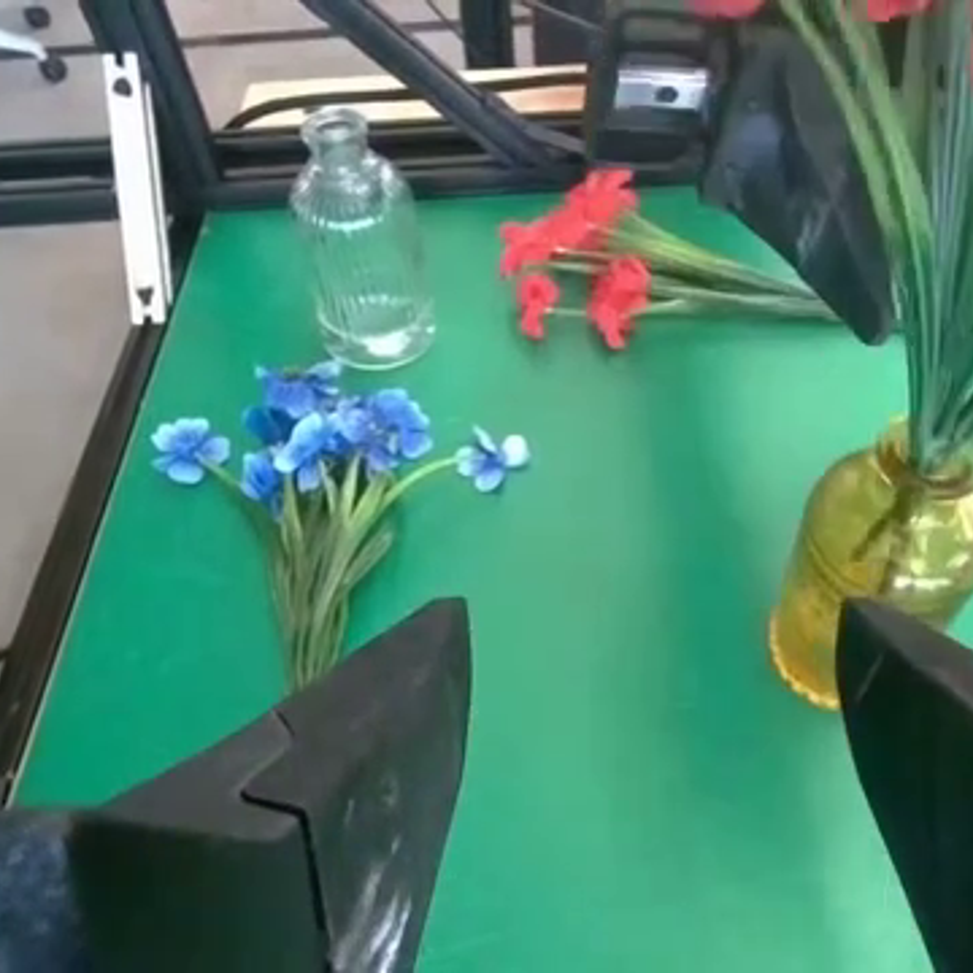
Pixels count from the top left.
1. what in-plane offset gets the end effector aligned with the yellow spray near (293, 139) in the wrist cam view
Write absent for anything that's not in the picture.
absent
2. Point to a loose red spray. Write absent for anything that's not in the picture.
(593, 258)
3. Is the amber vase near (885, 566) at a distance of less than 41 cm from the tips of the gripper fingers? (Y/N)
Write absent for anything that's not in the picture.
Y.
